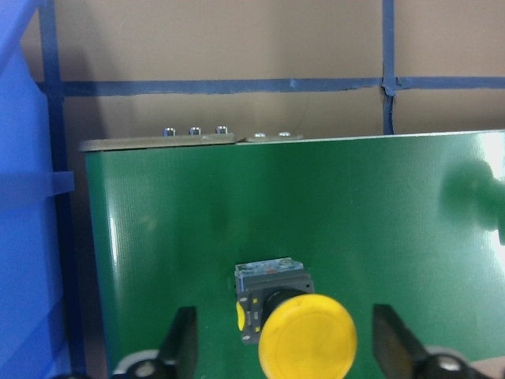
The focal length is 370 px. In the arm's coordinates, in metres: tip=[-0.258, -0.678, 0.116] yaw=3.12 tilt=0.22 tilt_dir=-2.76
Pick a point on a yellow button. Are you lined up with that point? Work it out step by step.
Yellow button: pixel (308, 339)
Going straight down, the gripper lands at: (283, 322)
Offset right in the picture: about 0.005 m
Offset up in the picture: about 0.000 m
Picture right, in the arm's axes = (cos(yaw), sin(yaw)) = (cos(3.12), sin(3.12)) = (-1.000, 0.022)
Picture up, in the arm's axes = (-sin(yaw), cos(yaw)) = (-0.022, -1.000)
Move = offset right * picture right + offset up * picture up = 0.005 * (-1.000, 0.022) + 0.000 * (-0.022, -1.000) = (-0.005, 0.000) m
New position = tip + move = (-0.258, -0.678) + (-0.005, 0.000) = (-0.263, -0.678) m
Length of the move = sqrt((-0.005)^2 + 0.000^2) = 0.005 m
Lined up (within 0.02 m)? 0.005 < 0.02, so yes
